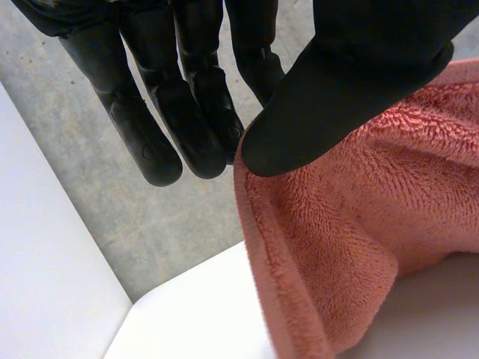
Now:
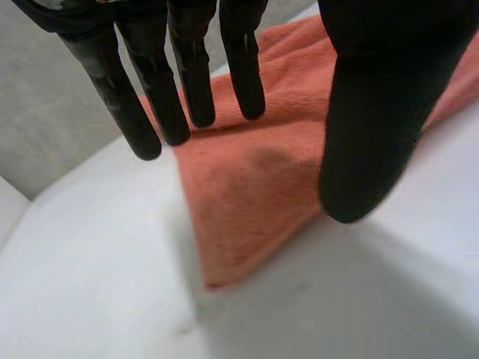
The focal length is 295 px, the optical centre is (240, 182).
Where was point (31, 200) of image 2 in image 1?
[132, 302]
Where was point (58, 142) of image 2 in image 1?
[167, 250]
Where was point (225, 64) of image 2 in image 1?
hidden
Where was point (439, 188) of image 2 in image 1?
out of view
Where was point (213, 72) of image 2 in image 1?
hidden
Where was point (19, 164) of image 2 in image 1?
[132, 266]
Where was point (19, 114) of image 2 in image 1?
[144, 223]
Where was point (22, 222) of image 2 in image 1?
[123, 330]
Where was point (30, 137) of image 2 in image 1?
[147, 244]
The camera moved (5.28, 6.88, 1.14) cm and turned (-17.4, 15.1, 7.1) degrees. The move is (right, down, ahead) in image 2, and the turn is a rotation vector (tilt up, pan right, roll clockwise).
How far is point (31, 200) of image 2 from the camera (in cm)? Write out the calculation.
In image 1: (132, 302)
Lens distortion: small
Without the rotation = (132, 302) rotated by (17.4, -15.1, -7.1) degrees = (58, 233)
Parallax in y = 233 − 200 = 33 px
Pixels from centre = 233 − 182 = 51 px
Depth = (focal length × move down − pixels from centre × move ahead) ÷ parallax = (295 × 6.88 − 51 × 1.14) ÷ 33 = (2029.6 − 58.14) ÷ 33 = 1971.46 ÷ 33 = 59.7 cm
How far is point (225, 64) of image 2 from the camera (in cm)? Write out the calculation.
In image 1: hidden, so can't triangulate
Estimated depth ≈ 65.2 cm
